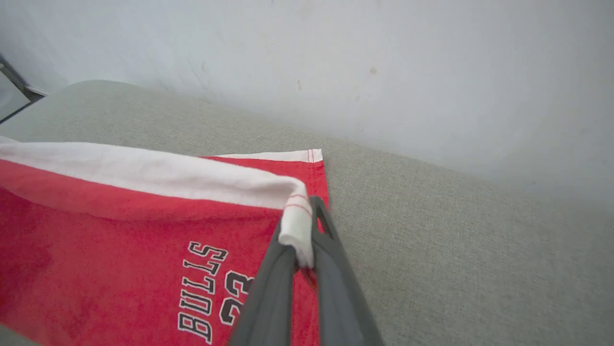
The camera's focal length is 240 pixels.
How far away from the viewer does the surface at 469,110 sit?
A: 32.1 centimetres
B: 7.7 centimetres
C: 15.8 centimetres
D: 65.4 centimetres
A
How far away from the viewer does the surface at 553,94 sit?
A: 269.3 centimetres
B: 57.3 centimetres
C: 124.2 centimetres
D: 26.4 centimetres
D
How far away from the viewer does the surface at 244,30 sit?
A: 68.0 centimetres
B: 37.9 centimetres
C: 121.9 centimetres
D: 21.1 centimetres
B
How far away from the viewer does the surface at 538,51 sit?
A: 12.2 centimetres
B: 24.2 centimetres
B
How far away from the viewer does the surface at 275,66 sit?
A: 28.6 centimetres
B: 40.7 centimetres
B
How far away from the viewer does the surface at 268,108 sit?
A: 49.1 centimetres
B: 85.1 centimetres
A
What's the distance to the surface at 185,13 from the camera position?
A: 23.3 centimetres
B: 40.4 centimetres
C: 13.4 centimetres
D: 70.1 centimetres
B
